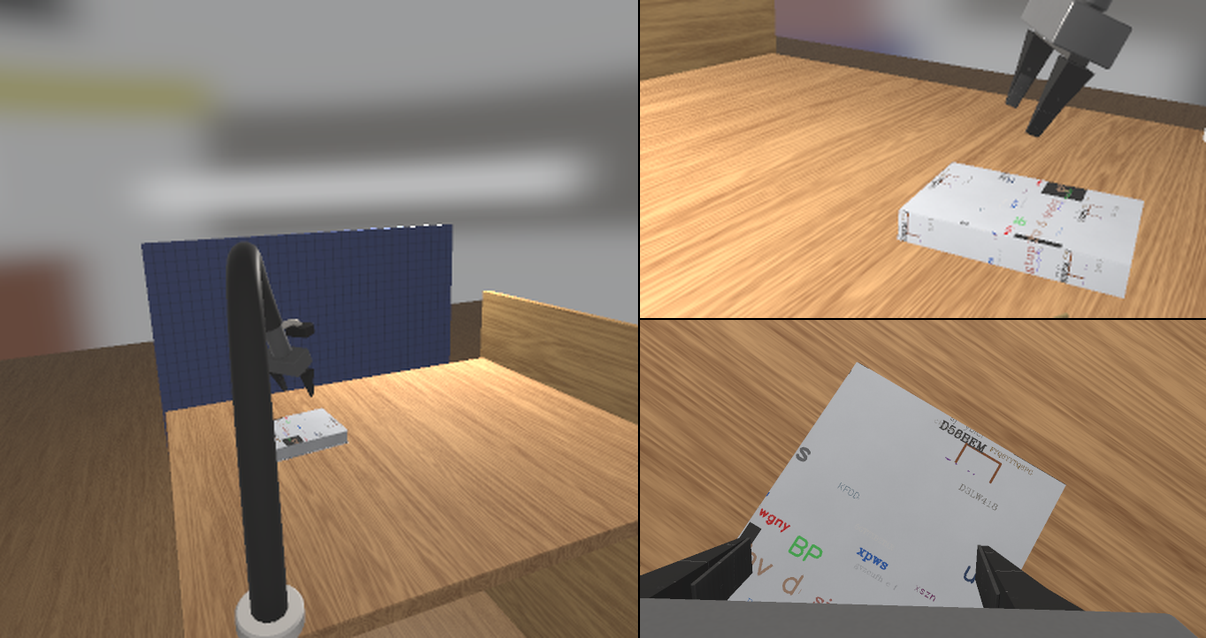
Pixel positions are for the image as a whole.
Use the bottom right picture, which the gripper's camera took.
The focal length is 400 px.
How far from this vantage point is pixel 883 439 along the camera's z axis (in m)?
0.223

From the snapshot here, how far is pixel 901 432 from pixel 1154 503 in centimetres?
17.1

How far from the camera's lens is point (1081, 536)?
25.2 cm

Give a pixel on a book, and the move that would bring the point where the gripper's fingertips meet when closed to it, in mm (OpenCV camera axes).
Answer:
[891,506], offset (2, -12, 86)

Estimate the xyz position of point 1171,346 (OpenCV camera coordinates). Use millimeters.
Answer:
(173, -93, 277)

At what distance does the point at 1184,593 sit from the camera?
25.0 centimetres

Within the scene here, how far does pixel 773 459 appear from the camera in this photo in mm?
247

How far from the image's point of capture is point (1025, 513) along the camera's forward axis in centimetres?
22.1

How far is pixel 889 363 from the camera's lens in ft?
0.860

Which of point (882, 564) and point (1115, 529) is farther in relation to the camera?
point (1115, 529)

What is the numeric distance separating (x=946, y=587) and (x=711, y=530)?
14.5 cm

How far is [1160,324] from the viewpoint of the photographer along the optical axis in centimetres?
27.9

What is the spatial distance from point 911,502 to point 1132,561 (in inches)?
5.83

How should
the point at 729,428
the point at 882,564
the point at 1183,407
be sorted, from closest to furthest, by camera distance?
the point at 882,564, the point at 729,428, the point at 1183,407

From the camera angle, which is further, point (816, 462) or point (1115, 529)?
point (1115, 529)

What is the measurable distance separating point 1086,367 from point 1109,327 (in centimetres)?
3.5

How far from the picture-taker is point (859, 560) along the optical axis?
0.211 meters

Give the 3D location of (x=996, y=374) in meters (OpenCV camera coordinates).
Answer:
(0.049, -0.070, 0.266)
